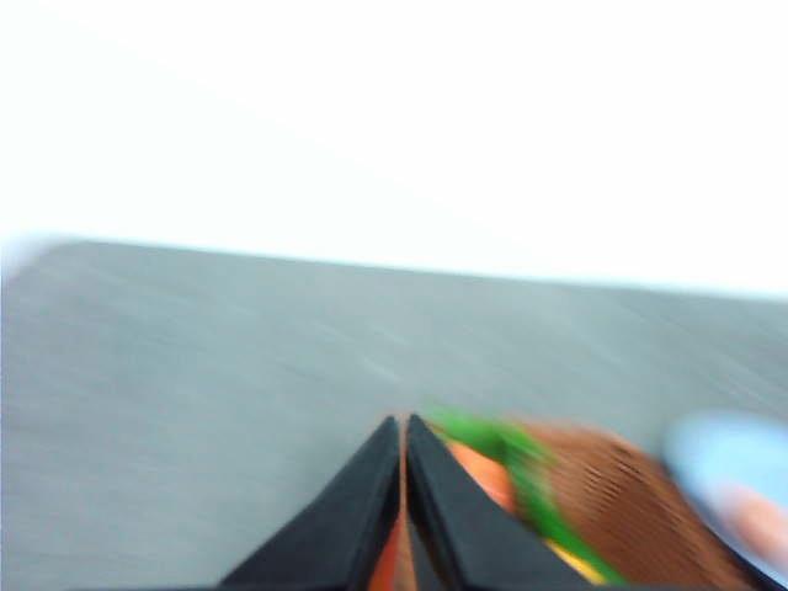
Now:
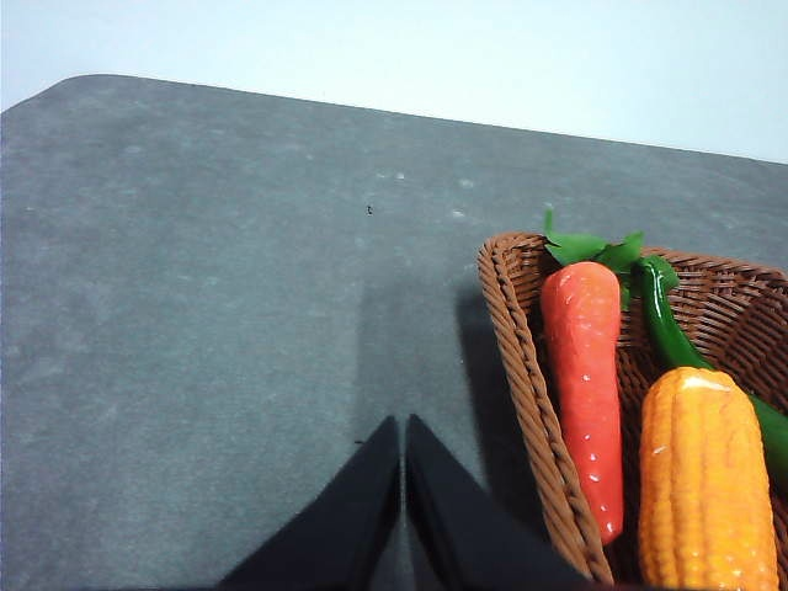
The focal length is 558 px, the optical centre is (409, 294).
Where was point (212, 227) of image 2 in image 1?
[163, 407]
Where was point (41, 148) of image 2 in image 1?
[11, 332]
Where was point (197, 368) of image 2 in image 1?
[146, 562]
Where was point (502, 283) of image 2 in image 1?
hidden
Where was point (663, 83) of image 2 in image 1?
[563, 230]
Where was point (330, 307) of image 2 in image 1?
[264, 485]
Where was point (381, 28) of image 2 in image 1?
[319, 196]
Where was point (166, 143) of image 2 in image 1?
[125, 316]
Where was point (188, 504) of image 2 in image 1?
out of view
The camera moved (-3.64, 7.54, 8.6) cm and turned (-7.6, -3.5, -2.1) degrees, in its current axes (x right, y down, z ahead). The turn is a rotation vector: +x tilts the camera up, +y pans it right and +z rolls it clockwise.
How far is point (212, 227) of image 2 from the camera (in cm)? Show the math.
Same point in image 1: (163, 407)
Lens distortion: small
Corrected for the turn = (163, 407) rotated by (7.6, 3.5, 2.1) degrees = (204, 322)
Disparity in y = 322 - 227 = 95 px
Pixels from centre = 322 - 294 = 28 px
Depth = (focal length * move down - pixels from centre * move ahead) / disparity = (558 * 7.54 - 28 * 8.6) / 95 = (4207.32 - 240.8) / 95 = 3966.52 / 95 = 41.8 cm
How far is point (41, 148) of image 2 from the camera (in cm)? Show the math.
Same point in image 1: (11, 332)
Lens distortion: small
Corrected for the turn = (11, 332) rotated by (7.6, 3.5, 2.1) degrees = (60, 244)
Disparity in y = 244 - 148 = 96 px
Pixels from centre = 244 - 294 = -50 px
Depth = (focal length * move down - pixels from centre * move ahead) / disparity = (558 * 7.54 - (-50) * 8.6) / 96 = (4207.32 - (-430)) / 96 = 4637.32 / 96 = 48.3 cm
